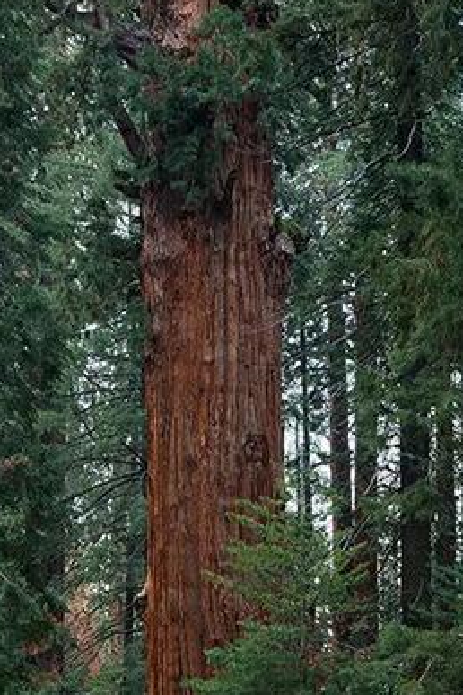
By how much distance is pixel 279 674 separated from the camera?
35.8ft

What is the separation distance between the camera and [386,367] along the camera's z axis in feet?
47.8

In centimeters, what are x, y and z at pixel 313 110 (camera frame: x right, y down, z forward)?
(89, -252, 1526)

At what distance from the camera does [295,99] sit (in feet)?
50.0

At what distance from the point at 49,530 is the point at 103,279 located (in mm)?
3137

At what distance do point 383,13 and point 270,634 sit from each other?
4.75 metres

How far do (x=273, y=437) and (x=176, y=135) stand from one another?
330cm

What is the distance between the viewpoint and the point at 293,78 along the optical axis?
14133mm

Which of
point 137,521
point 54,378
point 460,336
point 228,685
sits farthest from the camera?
point 137,521

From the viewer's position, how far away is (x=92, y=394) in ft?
91.1

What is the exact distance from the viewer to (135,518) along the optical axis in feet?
88.5

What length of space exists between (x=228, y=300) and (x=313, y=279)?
199 inches

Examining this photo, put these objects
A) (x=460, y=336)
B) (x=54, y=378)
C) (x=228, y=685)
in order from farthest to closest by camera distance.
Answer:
(x=54, y=378) > (x=228, y=685) > (x=460, y=336)

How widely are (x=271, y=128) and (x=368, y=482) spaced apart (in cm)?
854

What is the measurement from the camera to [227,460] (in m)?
14.7

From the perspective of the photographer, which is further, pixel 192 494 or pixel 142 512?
pixel 142 512

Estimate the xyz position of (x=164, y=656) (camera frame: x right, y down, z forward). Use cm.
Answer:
(-70, 319, 1432)

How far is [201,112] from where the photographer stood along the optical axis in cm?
1501

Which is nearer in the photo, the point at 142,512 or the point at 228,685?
the point at 228,685

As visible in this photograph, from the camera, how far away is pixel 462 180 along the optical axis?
25.3 ft

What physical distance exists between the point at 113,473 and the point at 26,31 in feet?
64.9

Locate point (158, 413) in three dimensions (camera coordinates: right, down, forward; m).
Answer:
(-0.77, 0.72, 15.08)
